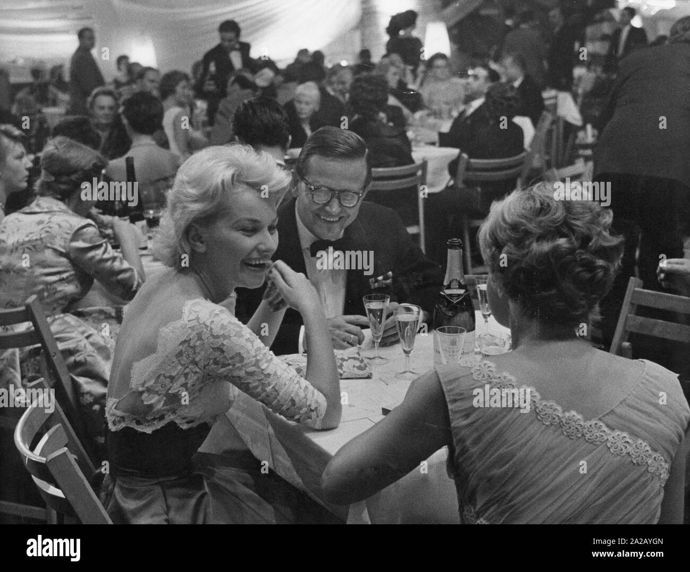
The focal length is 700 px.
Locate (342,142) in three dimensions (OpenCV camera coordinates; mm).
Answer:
(-9, -439, 2152)

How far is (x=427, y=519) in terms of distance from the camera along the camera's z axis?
1.86 metres

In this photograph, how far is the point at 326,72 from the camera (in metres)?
2.16

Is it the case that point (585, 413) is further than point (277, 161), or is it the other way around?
point (277, 161)

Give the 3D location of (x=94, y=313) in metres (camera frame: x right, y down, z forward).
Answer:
(-0.81, 0.09, 2.26)

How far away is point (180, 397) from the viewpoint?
1.75 m

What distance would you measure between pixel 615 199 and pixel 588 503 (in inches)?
45.5

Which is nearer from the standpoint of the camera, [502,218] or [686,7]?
[502,218]

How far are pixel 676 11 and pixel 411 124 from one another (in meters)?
0.86

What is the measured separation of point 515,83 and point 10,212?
1.65 metres

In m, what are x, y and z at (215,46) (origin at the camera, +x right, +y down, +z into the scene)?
(-0.39, -0.72, 2.12)

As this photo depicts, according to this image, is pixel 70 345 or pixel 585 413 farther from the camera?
pixel 70 345

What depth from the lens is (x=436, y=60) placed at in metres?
2.21

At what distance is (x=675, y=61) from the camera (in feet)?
7.16

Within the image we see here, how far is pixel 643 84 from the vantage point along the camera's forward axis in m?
2.20

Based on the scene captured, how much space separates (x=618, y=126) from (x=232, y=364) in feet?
4.79

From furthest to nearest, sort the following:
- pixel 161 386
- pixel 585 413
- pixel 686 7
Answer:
pixel 686 7 → pixel 161 386 → pixel 585 413

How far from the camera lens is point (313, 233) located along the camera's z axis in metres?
2.20

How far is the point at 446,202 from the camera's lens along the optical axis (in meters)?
2.25

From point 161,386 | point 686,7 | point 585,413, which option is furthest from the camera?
point 686,7

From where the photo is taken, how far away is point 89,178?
221 centimetres

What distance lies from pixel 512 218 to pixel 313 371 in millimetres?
669
